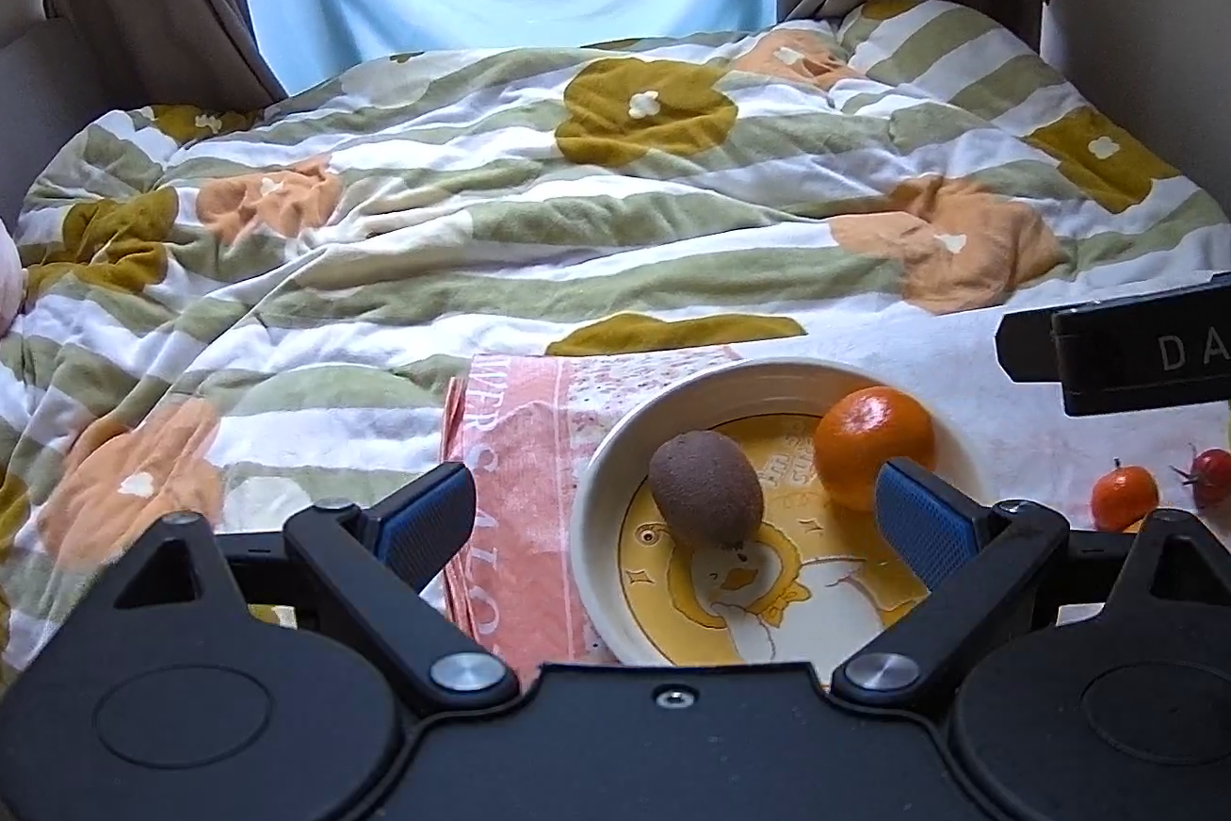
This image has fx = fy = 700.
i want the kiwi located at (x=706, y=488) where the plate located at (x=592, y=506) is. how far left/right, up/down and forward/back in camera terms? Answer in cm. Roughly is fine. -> left by 5 centimetres, down by 1 centimetre, forward by 1 centimetre
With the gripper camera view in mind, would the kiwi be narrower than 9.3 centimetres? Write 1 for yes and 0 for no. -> 1
